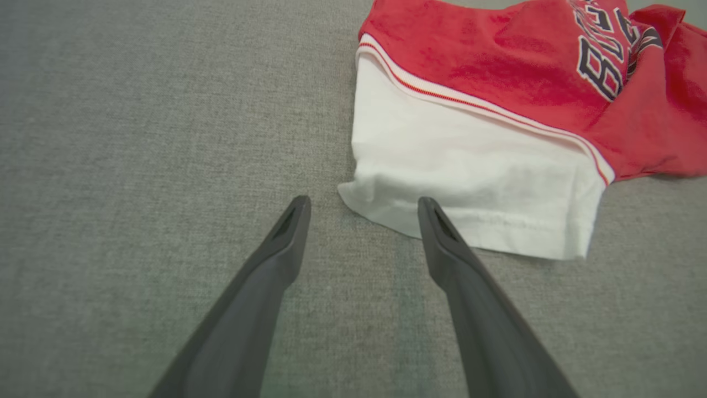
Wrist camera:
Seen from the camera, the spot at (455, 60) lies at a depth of 16 centimetres.
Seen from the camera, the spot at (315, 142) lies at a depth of 13 centimetres.
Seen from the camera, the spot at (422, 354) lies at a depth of 10 centimetres.
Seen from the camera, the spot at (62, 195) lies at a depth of 10 centimetres.
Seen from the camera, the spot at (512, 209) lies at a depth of 12 centimetres.
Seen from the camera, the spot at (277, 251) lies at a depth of 8 centimetres.
